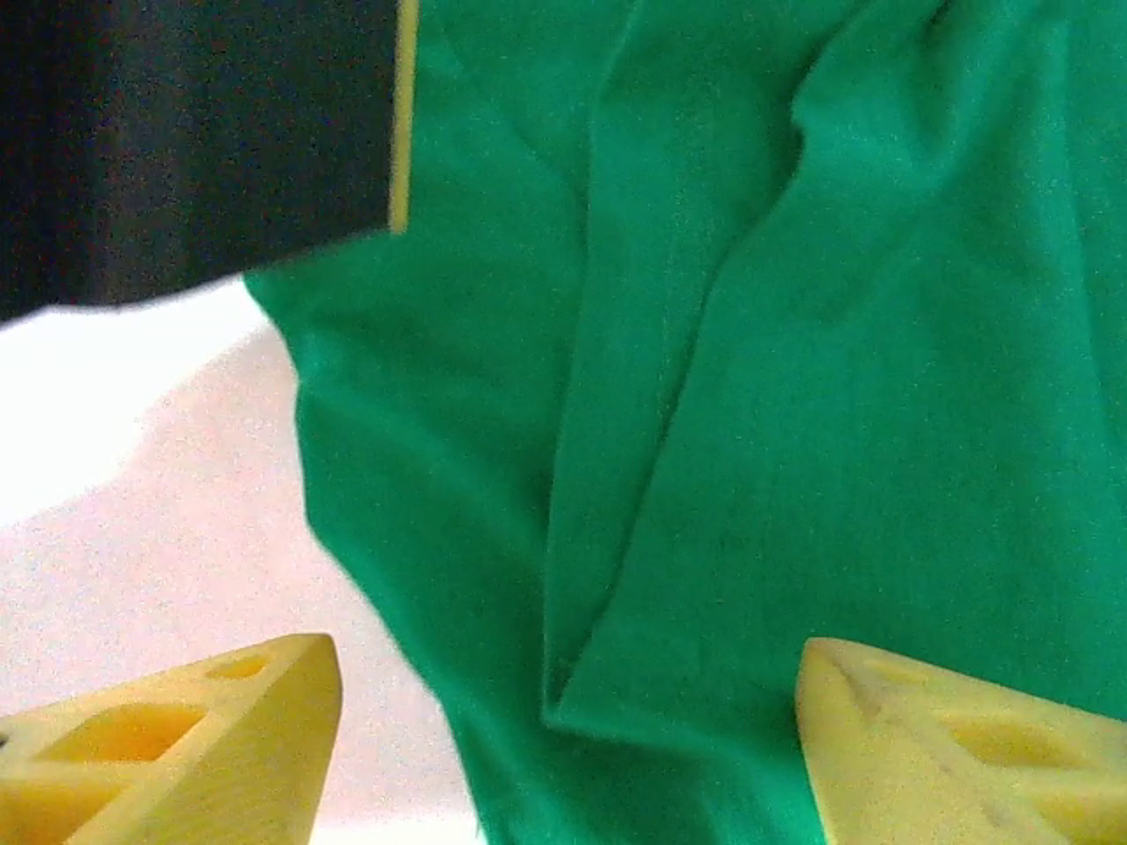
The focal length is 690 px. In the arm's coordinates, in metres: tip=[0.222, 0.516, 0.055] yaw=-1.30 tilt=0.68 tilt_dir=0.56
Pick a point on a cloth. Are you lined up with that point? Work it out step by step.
Cloth: pixel (729, 365)
Spot straight below the gripper: (604, 642)
Offset right in the image: about 0.023 m
Offset up in the image: about 0.049 m
Image right, in the arm's axes = (cos(yaw), sin(yaw)) = (cos(-1.30), sin(-1.30)) = (0.267, -0.964)
Image up, in the arm's axes = (-sin(yaw), cos(yaw)) = (0.964, 0.267)
Move = offset right * image right + offset up * image up = 0.023 * (0.267, -0.964) + 0.049 * (0.964, 0.267) = (0.053, -0.009) m
New position = tip + move = (0.222, 0.516) + (0.053, -0.009) = (0.275, 0.507) m
Length of the move = sqrt(0.053^2 + (-0.009)^2) = 0.054 m
Lined up (within 0.02 m)? 0.054 >= 0.02, so no
